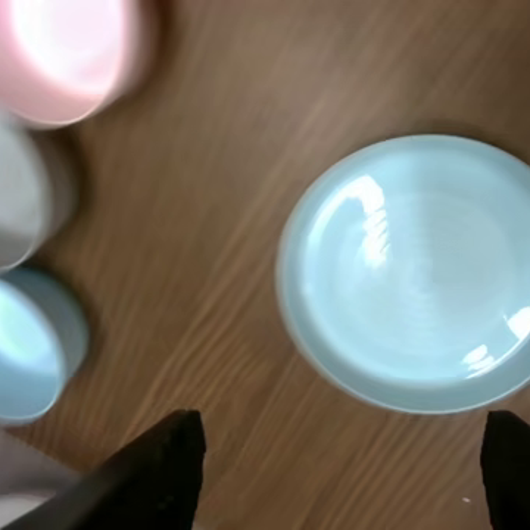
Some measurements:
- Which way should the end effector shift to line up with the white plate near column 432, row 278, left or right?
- Right
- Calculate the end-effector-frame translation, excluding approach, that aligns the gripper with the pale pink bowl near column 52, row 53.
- Left by 184 mm and up by 67 mm
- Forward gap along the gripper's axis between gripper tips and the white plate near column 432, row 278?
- 208 mm
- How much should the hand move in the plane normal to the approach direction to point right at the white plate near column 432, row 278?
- Right by 62 mm and down by 68 mm
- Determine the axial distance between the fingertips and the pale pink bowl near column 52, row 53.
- 261 mm
